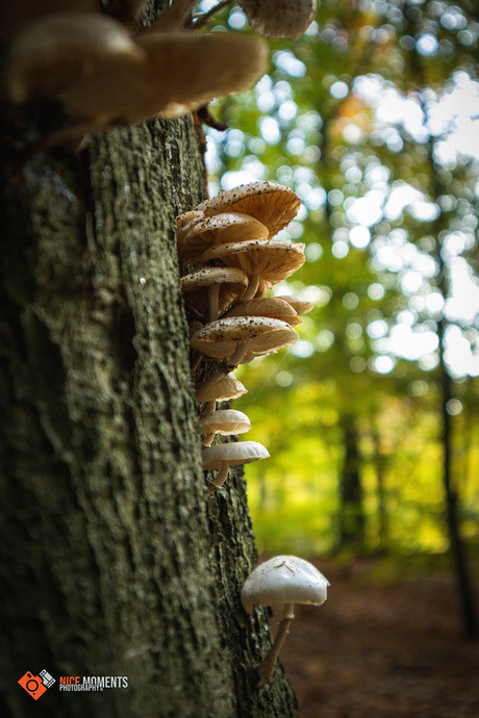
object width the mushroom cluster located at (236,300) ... 9 centimetres
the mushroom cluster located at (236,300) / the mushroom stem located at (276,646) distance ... 24 centimetres
